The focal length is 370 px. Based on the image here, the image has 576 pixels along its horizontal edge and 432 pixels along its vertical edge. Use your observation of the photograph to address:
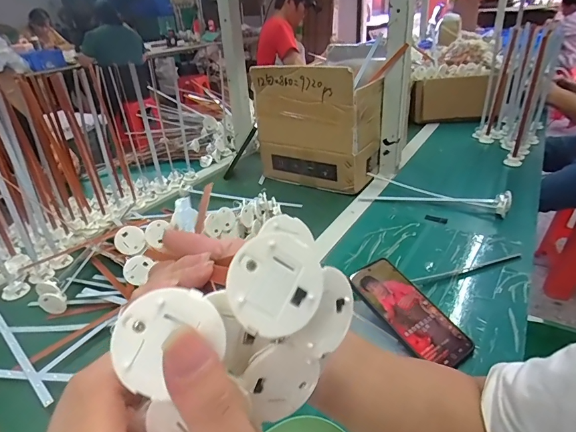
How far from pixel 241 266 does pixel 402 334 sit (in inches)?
15.05

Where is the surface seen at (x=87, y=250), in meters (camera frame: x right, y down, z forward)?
(-0.373, 0.064, 0.699)

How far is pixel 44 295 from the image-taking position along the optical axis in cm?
55.9

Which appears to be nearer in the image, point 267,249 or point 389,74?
point 267,249

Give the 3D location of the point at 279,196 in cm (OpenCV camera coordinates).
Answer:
(-1.9, -4.6, 91.0)

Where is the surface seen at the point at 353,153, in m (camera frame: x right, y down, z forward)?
(0.142, -0.135, 0.809)

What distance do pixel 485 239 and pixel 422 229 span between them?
10.8cm

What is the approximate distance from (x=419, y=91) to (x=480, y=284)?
88.1 centimetres

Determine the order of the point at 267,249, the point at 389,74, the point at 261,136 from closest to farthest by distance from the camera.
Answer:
the point at 267,249 < the point at 389,74 < the point at 261,136

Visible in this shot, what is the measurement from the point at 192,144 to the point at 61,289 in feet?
2.037

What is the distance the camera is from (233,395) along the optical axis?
130 mm

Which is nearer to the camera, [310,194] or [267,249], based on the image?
[267,249]

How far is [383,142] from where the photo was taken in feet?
2.972

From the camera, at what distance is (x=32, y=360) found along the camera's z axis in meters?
0.487

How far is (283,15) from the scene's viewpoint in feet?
7.214

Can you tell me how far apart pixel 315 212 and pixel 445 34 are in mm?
2185

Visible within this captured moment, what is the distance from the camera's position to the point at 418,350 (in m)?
0.451

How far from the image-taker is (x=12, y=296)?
612 millimetres

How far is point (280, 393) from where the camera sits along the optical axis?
16.4 cm

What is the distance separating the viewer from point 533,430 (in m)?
0.254

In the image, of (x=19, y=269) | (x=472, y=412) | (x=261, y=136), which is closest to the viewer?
(x=472, y=412)

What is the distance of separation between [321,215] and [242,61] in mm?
492

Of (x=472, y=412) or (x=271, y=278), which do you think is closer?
(x=271, y=278)
